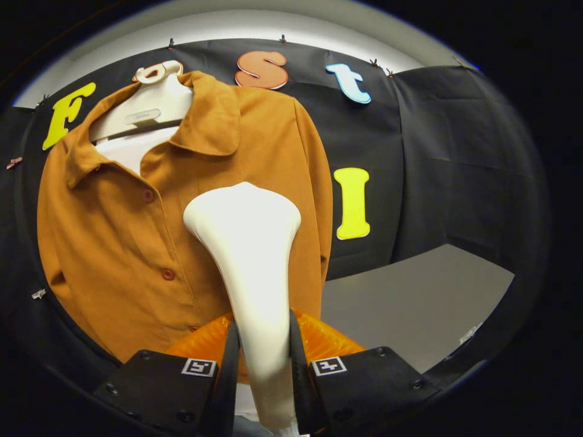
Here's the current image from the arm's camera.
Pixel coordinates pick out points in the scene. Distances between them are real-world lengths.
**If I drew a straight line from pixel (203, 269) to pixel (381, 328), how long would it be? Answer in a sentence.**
distance from pixel (203, 269) to pixel (381, 328) is roughly 27.9 cm

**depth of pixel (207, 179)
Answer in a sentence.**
Pixel (207, 179) lies at roughly 18.8 cm from the camera.

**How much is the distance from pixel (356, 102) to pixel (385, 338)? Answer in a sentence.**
Pixel (385, 338) lies at a distance from pixel (356, 102) of about 94.6 cm.

